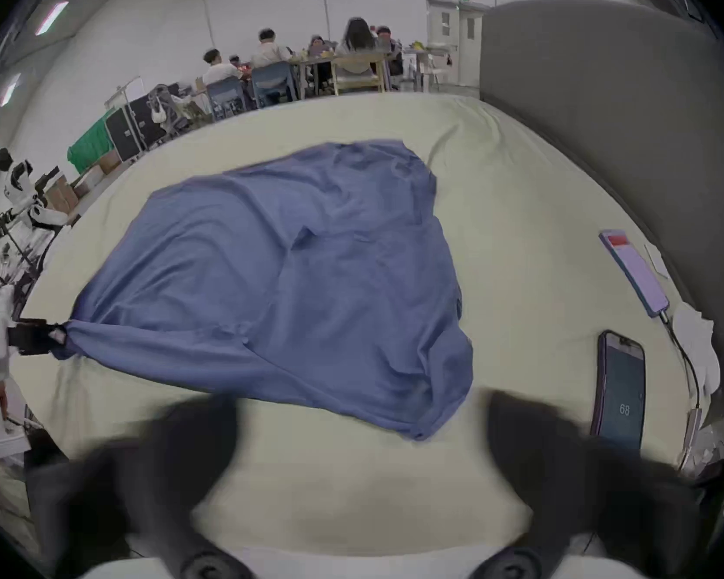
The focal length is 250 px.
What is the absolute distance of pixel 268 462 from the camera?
0.158 metres

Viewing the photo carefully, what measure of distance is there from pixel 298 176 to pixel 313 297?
0.270 m

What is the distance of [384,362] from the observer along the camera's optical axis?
20.0 cm

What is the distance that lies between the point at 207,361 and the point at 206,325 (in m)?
0.044

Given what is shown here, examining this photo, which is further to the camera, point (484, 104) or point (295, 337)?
point (484, 104)

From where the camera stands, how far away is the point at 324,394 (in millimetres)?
186

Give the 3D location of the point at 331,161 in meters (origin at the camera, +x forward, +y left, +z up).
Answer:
(0.394, 0.053, 0.223)

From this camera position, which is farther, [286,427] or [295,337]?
[295,337]

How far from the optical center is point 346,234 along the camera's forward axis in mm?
295

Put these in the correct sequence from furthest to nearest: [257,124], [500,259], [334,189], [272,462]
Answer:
[257,124] → [334,189] → [500,259] → [272,462]

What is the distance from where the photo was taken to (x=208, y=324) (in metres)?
0.232

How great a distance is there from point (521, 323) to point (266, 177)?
47.7 cm

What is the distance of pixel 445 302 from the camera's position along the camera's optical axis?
22.1cm

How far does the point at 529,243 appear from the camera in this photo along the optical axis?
274 millimetres

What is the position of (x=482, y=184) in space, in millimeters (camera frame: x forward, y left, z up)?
(361, -203, 176)

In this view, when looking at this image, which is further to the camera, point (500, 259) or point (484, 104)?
point (484, 104)

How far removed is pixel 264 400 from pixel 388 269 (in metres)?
0.175

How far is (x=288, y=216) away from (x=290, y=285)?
0.134 meters

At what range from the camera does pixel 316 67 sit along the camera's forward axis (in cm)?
270.6

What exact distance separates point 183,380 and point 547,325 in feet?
1.219

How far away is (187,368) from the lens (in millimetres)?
200

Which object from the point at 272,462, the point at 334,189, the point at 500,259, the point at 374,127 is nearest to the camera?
the point at 272,462

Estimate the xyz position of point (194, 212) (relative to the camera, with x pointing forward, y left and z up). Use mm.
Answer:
(388, 322, 146)
